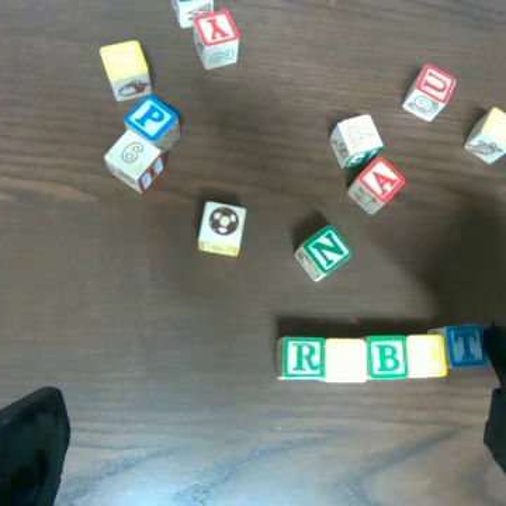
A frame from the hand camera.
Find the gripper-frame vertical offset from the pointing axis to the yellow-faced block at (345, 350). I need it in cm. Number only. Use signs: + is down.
13.1

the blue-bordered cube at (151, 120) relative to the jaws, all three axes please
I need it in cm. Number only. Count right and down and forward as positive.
-9.9, -1.2, 27.7

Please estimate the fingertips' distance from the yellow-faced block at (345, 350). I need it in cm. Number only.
23.3

